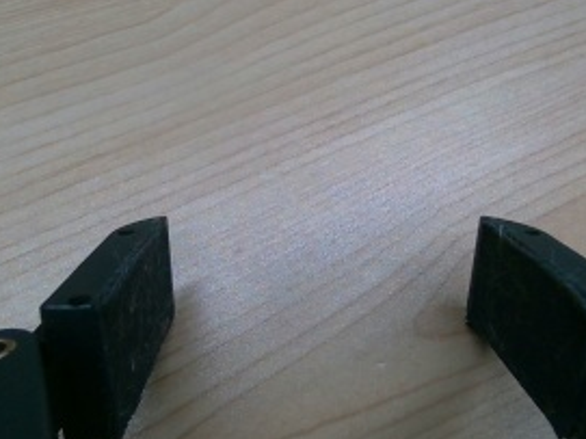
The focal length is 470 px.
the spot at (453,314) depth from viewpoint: 11 cm
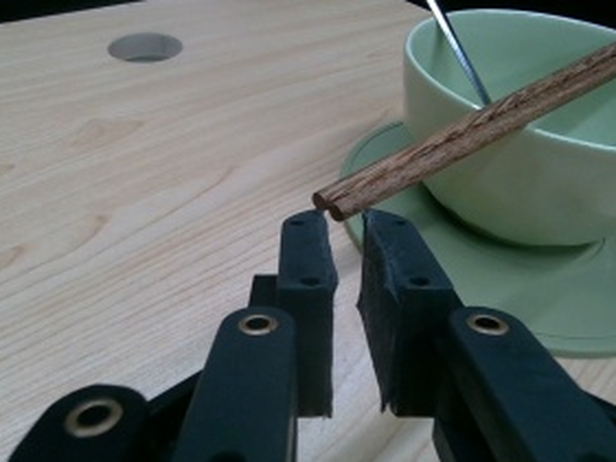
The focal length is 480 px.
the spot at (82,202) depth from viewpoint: 21 cm
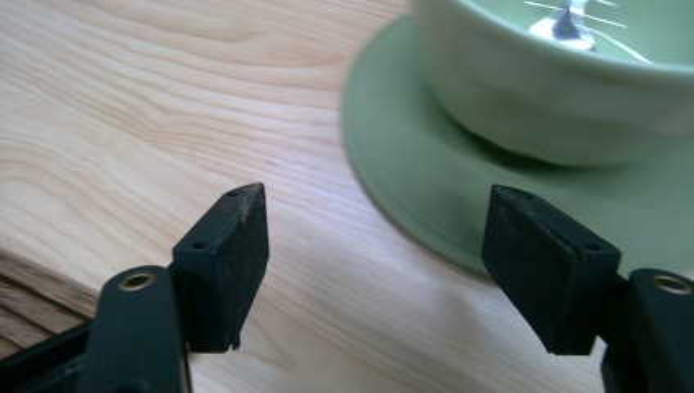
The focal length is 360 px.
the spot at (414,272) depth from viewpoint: 12 cm
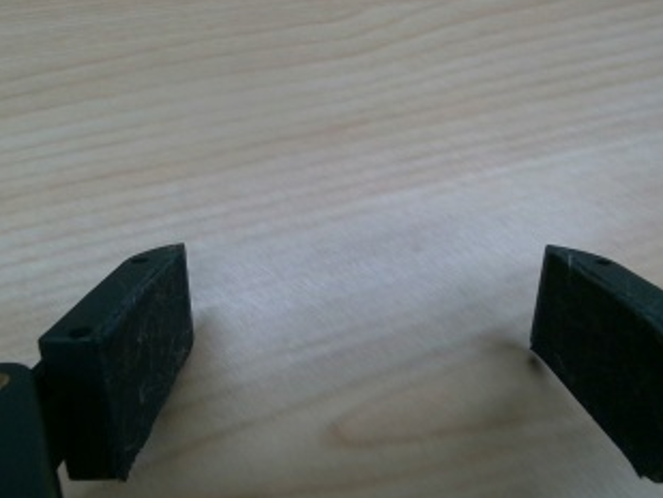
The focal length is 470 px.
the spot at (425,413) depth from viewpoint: 10 cm
